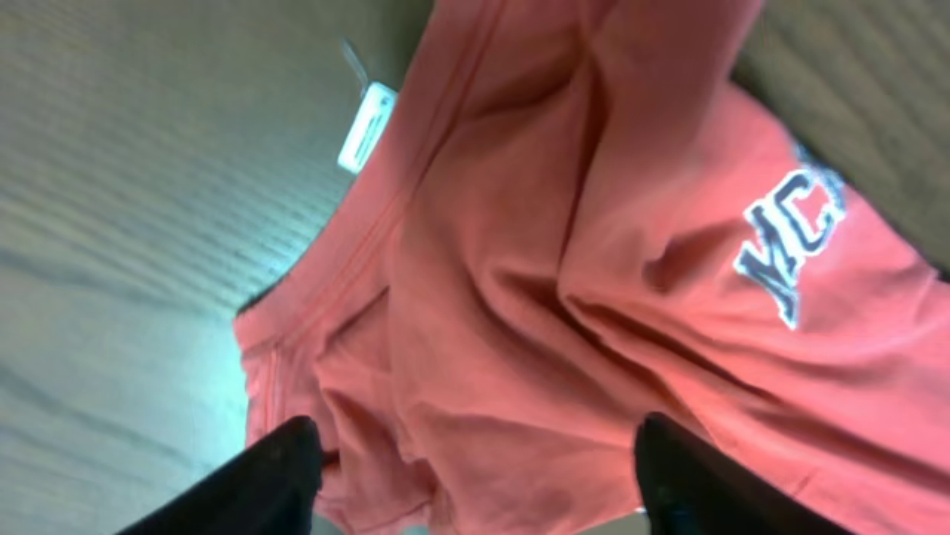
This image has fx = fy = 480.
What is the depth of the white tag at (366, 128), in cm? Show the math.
Actual span ≈ 3.3 cm
Edge pixels: (348, 170), (385, 88)
Apparent span = √((385 - 348)² + (170 - 88)²) = 90 px
Distance = focal length × actual span / apparent span = 480 × 3.3 / 90 = 17.6 cm
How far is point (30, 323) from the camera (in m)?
0.184
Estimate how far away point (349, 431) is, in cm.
20.6
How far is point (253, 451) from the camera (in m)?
0.076
